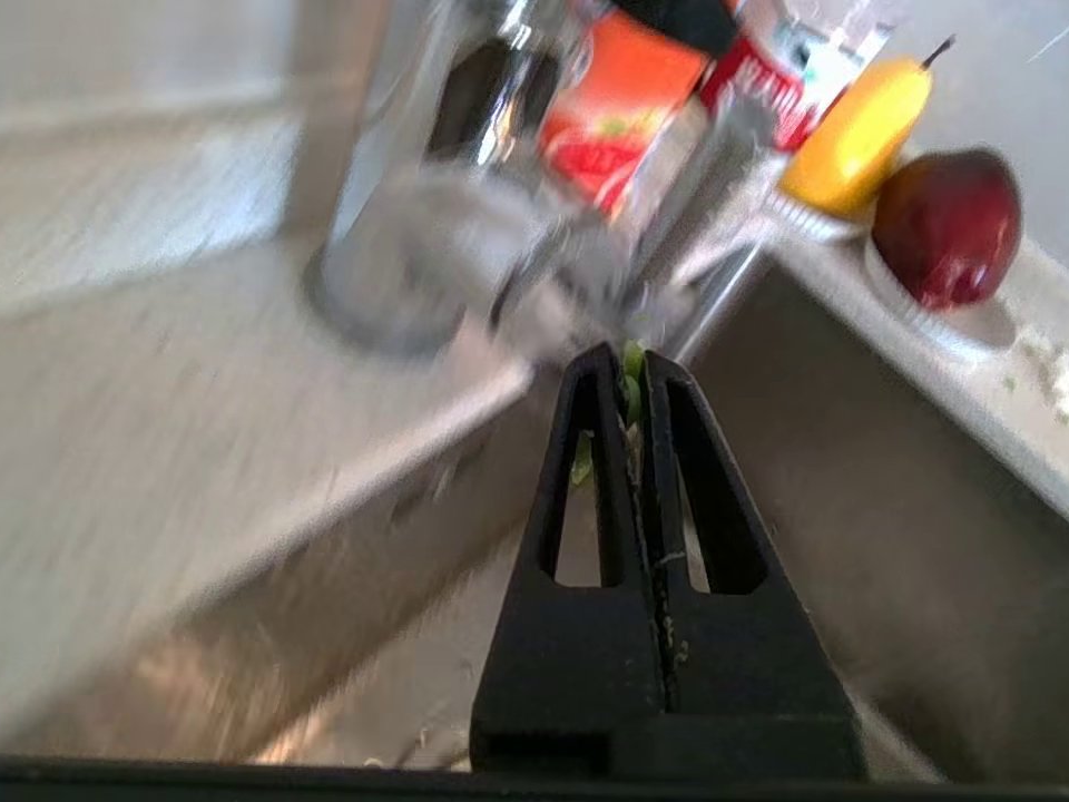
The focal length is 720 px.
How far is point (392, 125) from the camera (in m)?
0.191
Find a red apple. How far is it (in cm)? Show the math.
Pixel: (945, 232)
Edges: (938, 154), (957, 305)
Span in pixels = sqrt((957 - 938)**2 + (305 - 154)**2) = 152 px
Actual span ~ 8.9 cm
Depth = focal length * actual span / span in pixels = 720 * 8.9 / 152 = 42.2 cm
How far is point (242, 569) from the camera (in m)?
0.186
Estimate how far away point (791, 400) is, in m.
0.486
